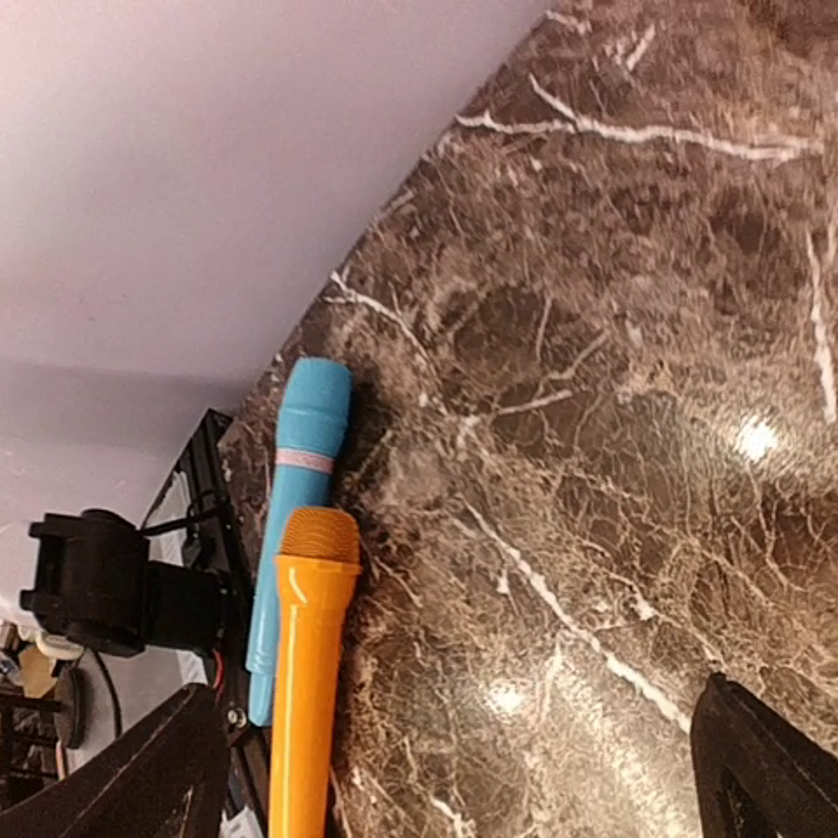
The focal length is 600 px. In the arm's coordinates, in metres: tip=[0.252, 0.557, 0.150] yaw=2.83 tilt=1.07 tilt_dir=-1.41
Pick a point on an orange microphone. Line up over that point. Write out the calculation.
Orange microphone: at (318, 559)
Spot straight below the gripper: (707, 690)
Offset right in the image: about -0.181 m
Offset up in the image: about 0.070 m
Image right, in the arm's axes = (cos(yaw), sin(yaw)) = (cos(2.83), sin(2.83)) = (-0.952, 0.307)
Image up, in the arm's axes = (-sin(yaw), cos(yaw)) = (-0.307, -0.952)
Move = offset right * image right + offset up * image up = -0.181 * (-0.952, 0.307) + 0.070 * (-0.307, -0.952) = (0.151, -0.122) m
Goal = tip + move = (0.252, 0.557) + (0.151, -0.122) = (0.403, 0.435) m
Length of the move = sqrt(0.151^2 + (-0.122)^2) = 0.194 m
Already lined up (within 0.02 m)? 0.194 >= 0.02, so no
